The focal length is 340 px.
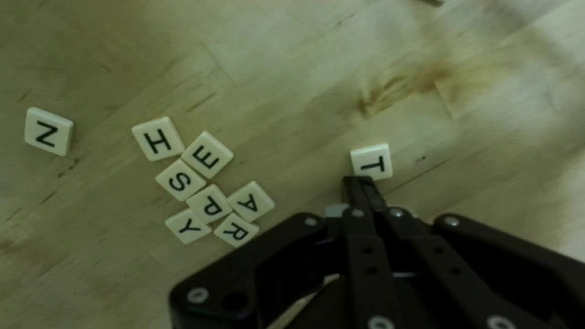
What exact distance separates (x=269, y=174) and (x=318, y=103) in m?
0.04

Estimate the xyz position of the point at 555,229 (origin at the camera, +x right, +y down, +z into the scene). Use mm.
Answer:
(147, 36, 190)

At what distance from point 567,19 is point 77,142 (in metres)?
0.23

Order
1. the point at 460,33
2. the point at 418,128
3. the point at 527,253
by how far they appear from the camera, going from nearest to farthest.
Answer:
the point at 527,253 < the point at 460,33 < the point at 418,128

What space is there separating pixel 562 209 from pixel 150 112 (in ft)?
0.72

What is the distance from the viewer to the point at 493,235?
11.1 centimetres

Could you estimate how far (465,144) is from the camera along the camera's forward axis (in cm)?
16.5

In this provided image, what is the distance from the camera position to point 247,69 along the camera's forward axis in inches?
5.79

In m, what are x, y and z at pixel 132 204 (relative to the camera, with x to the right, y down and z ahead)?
(-0.088, 0.021, 0.183)

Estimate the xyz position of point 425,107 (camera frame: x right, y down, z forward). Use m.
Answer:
(0.060, -0.027, 0.156)

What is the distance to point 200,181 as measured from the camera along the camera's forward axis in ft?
0.56

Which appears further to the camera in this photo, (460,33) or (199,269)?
(199,269)

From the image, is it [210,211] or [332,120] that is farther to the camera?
[210,211]

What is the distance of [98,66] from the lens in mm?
146

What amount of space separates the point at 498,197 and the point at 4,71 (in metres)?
0.24

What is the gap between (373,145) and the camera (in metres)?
0.17

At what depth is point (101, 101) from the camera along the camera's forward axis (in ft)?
0.51

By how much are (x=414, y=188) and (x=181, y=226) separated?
12.9 centimetres

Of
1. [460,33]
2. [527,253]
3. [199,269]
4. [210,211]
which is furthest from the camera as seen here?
[199,269]

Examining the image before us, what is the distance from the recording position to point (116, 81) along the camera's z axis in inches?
5.88

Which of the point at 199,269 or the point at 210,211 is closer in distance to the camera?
the point at 210,211

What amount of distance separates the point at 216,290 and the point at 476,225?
91 mm

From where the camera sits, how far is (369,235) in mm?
108
